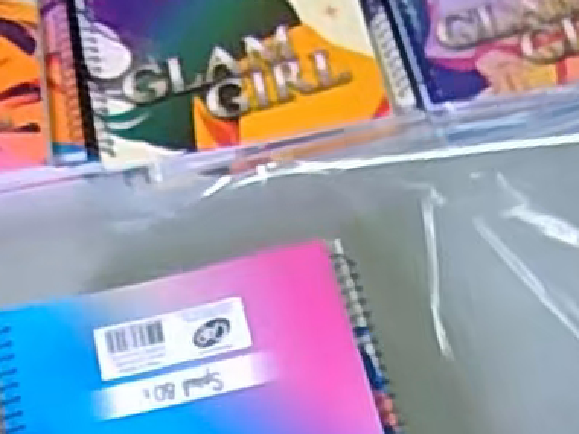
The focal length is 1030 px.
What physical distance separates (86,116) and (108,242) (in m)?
0.065

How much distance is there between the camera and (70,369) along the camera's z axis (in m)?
0.420

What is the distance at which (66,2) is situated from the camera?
560 millimetres

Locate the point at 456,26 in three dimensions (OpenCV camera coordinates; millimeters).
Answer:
(86, -98, 544)

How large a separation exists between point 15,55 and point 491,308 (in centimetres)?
27.0

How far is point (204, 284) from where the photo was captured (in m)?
0.441

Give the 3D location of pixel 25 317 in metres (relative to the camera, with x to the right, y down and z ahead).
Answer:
(-0.111, 0.042, 0.429)

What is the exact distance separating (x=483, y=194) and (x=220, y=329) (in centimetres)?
16.7

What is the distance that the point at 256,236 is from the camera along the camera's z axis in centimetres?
53.6

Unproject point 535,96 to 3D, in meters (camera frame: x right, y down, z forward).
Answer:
(0.123, -0.060, 0.529)

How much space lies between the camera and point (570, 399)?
482 millimetres

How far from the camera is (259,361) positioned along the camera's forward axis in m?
0.424

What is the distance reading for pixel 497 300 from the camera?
495 millimetres

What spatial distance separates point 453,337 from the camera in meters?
0.487

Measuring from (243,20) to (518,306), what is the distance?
0.673ft

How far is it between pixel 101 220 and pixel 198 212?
0.050 metres

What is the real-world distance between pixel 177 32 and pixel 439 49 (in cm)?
13.6

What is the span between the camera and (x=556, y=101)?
531 mm
